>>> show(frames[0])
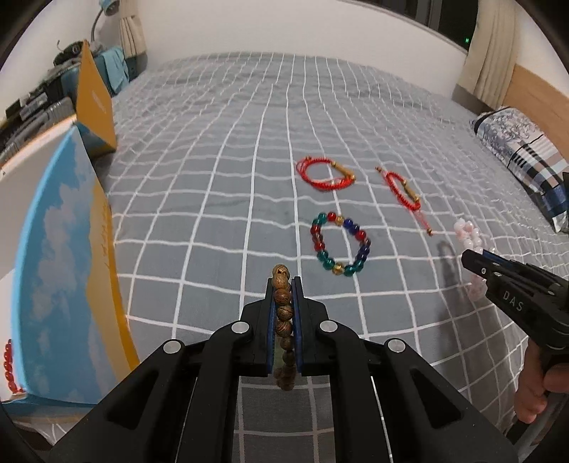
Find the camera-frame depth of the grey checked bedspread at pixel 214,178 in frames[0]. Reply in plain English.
I'd say 24.5 cm.

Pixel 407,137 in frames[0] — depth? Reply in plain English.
Its depth is about 43.6 cm.

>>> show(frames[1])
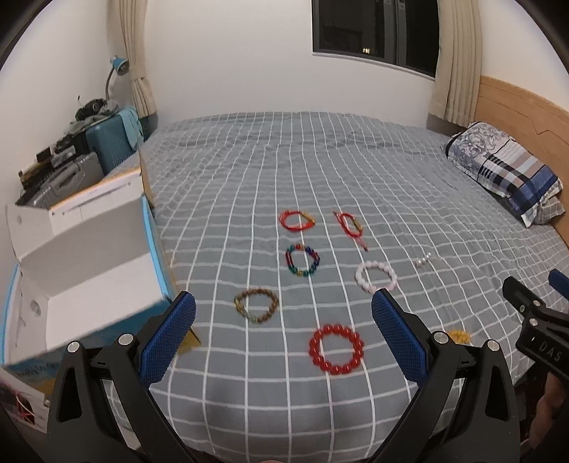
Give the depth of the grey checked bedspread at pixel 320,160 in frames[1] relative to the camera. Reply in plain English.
About 75.1 cm.

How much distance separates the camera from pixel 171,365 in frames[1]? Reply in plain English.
22.1 cm.

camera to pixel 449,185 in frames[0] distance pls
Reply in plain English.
About 30.0 cm.

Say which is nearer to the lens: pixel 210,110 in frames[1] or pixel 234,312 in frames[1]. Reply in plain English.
Pixel 234,312 in frames[1], it seems.

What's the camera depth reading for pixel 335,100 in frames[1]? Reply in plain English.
105.0 cm or so.

